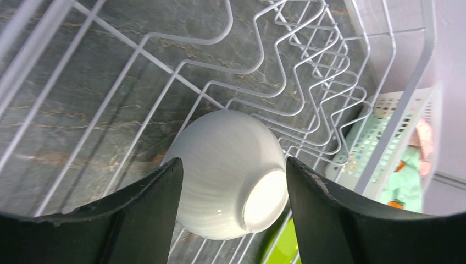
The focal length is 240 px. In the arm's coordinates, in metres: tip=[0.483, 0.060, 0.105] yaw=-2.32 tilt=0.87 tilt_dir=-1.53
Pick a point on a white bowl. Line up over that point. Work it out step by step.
White bowl: pixel (227, 148)
Going straight down, the gripper lands at: (210, 150)
Error right in the image ≈ 0.011 m
Error up in the image ≈ 0.001 m
Image right, in the arm's axes = (cos(yaw), sin(yaw)) = (cos(-2.32), sin(-2.32)) = (-0.681, -0.732)
Image up, in the arm's axes = (-sin(yaw), cos(yaw)) = (0.732, -0.681)
Move = error right · image right + error up · image up = 0.011 · (-0.681, -0.732) + 0.001 · (0.732, -0.681) = (-0.007, -0.009) m
New position = tip + move = (0.483, 0.060) + (-0.007, -0.009) = (0.476, 0.051) m
Length of the move = √((-0.007)² + (-0.009)²) = 0.011 m
Lined up already (within 0.02 m)? 0.011 < 0.02, so yes
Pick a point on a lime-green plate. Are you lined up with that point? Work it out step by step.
Lime-green plate: pixel (285, 249)
Going straight down, the gripper lands at: (210, 150)
Error right in the image ≈ 0.190 m
Error up in the image ≈ -0.259 m
Image right, in the arm's axes = (cos(yaw), sin(yaw)) = (cos(-2.32), sin(-2.32)) = (-0.681, -0.732)
Image up, in the arm's axes = (-sin(yaw), cos(yaw)) = (0.732, -0.681)
Move = error right · image right + error up · image up = 0.190 · (-0.681, -0.732) + (-0.259) · (0.732, -0.681) = (-0.319, 0.037) m
New position = tip + move = (0.483, 0.060) + (-0.319, 0.037) = (0.164, 0.097) m
Length of the move = √((-0.319)² + 0.037²) = 0.321 m
Lined up (within 0.02 m)? 0.321 ≥ 0.02, so no
